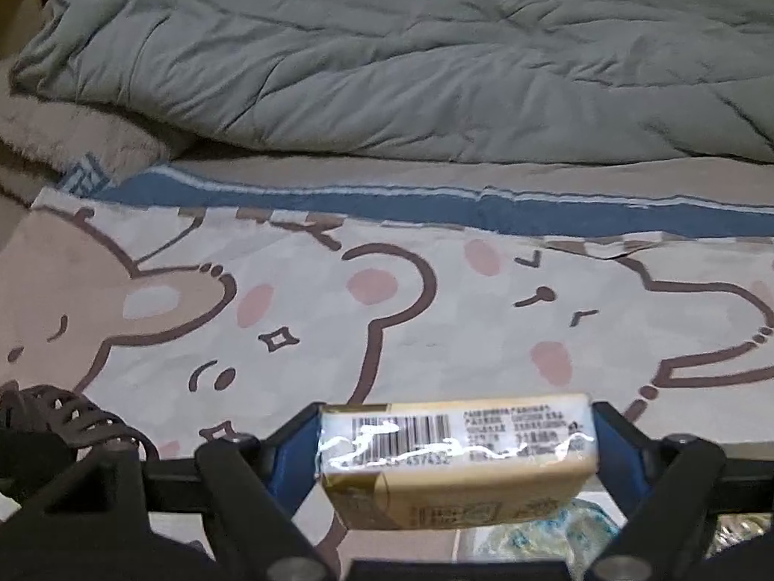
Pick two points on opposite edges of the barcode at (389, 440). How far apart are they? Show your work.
Real size ≈ 2.1 cm
Opposite edges: (354, 442), (447, 438)
Apparent size = √((447 - 354)² + (442 - 438)²) = 93 px
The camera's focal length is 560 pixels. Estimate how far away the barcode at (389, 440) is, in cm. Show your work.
Depth = focal length · real size / apparent size = 560 · 2.1 / 93 = 12.6 cm
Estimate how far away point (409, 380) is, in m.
0.407
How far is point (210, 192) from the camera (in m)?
0.596
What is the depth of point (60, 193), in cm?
55.2
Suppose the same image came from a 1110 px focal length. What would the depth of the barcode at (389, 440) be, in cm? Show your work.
Depth = focal length · real size / apparent size = 1110 · 2.1 / 93 = 25.1 cm
